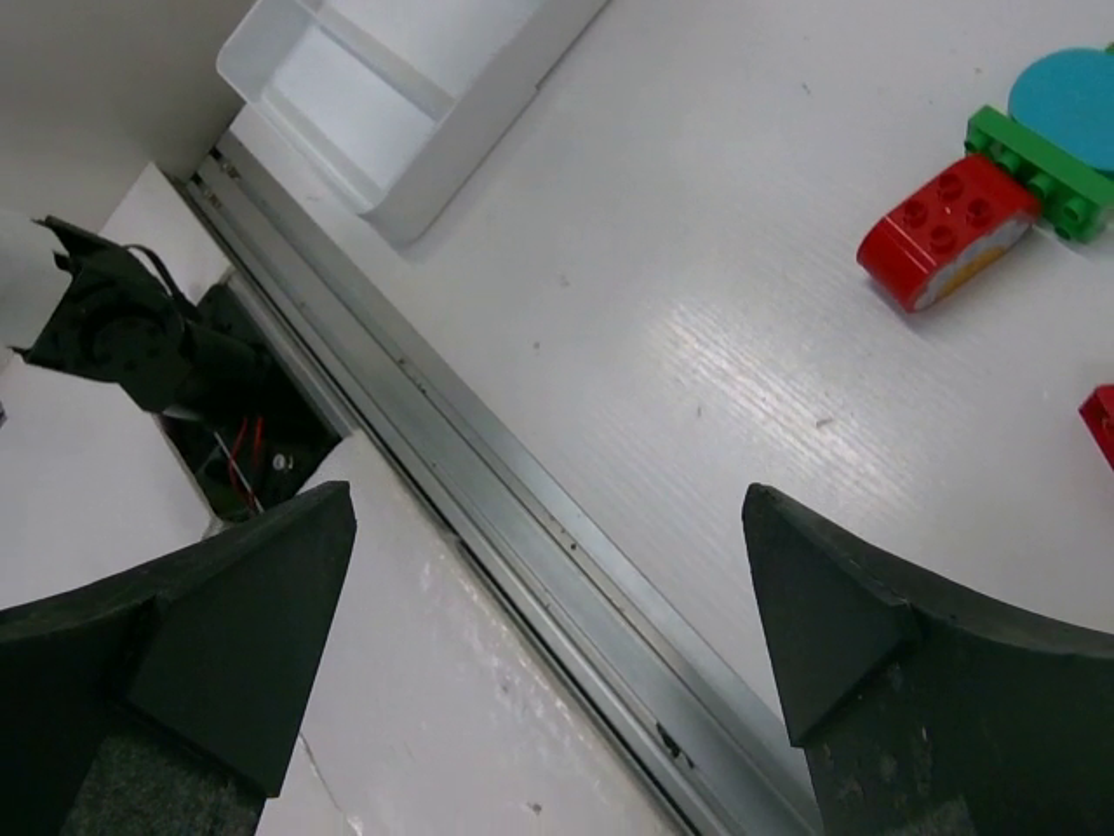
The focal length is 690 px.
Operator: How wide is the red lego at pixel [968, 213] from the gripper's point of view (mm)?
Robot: Approximately 43 mm
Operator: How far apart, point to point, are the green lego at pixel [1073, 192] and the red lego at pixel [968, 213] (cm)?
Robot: Approximately 3.8 cm
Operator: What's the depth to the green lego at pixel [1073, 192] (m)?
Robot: Approximately 0.256 m
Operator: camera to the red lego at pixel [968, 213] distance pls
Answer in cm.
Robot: Approximately 26.0 cm
